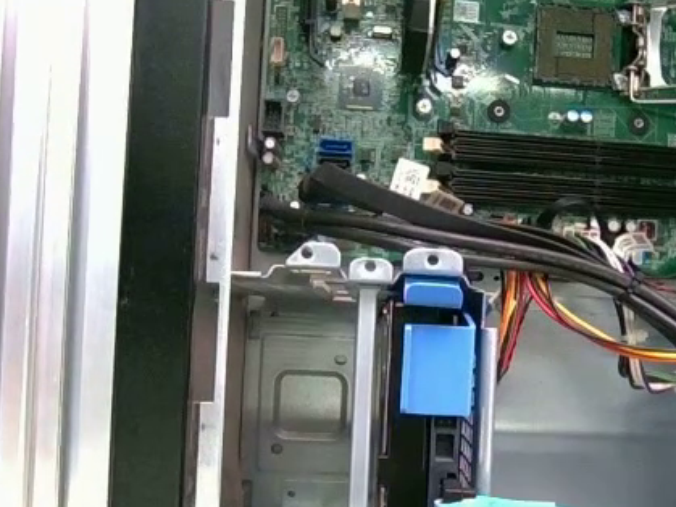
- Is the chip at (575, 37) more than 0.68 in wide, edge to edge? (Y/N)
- Y
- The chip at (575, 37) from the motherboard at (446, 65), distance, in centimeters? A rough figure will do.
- Roughly 7 cm.
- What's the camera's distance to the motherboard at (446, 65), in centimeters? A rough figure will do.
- About 33 cm from the camera.
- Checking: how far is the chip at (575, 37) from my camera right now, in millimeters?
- It's 334 mm away.
